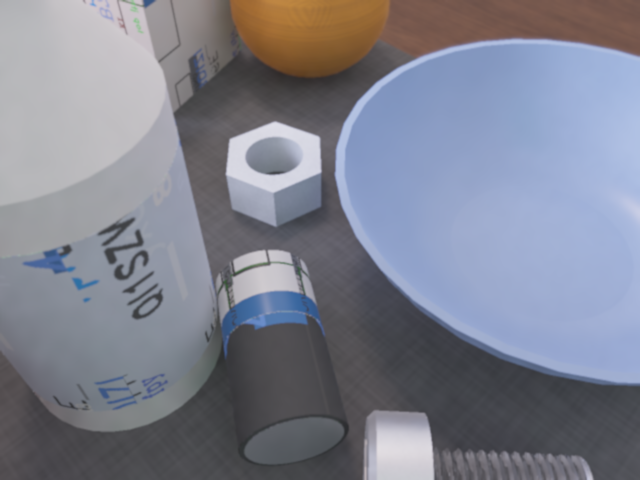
Q: What's the distance to the nut at [274, 156] from the camera position?
A: 271 mm from the camera.
Q: For this image, determine the depth of the surface at [594, 352].
A: Approximately 203 mm.
Q: please estimate depth for the bowl at [508, 199]
A: Its depth is about 259 mm.
Q: Estimate the distance from the camera to the battery at [277, 361].
A: I'd say 176 mm.
Q: How far apart, point to point, are the surface at [259, 311] and the battery at [277, 361]?
A: Approximately 19 mm.
Q: Find the real distance, not the image one, between the nut at [274, 156] and the bowl at [508, 199].
A: Roughly 104 mm in a straight line.
